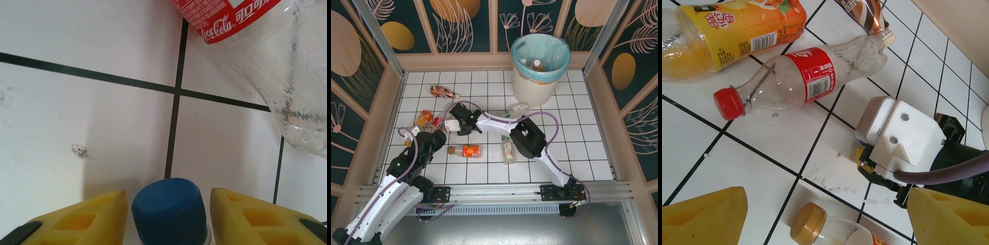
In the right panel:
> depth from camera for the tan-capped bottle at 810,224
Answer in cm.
About 19 centimeters
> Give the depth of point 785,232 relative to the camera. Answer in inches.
About 9 inches
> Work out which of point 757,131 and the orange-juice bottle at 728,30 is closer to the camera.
The orange-juice bottle at 728,30
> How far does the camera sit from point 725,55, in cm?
About 20 centimeters
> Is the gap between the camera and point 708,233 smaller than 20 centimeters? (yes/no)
Yes
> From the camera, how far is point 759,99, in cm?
About 20 centimeters
